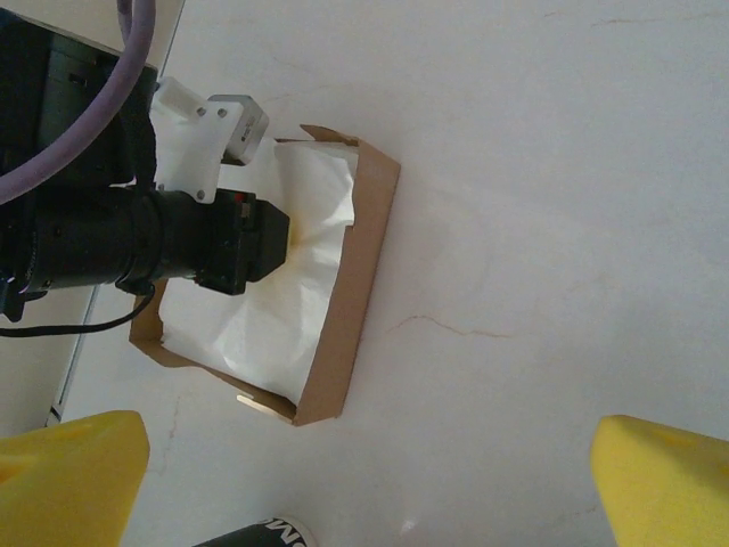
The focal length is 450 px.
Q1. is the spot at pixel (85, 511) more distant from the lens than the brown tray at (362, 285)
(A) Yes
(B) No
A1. (B)

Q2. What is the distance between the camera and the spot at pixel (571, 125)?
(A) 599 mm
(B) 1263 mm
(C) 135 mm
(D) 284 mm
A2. (D)

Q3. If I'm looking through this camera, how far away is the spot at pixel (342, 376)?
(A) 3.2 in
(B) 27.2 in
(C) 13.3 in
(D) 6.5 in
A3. (C)

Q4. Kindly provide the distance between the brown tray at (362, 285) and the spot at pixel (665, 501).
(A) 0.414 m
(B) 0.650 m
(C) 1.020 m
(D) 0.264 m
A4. (D)

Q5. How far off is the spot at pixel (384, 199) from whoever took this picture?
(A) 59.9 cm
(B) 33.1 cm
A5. (B)

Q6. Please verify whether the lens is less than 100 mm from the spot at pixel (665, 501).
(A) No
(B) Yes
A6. (B)

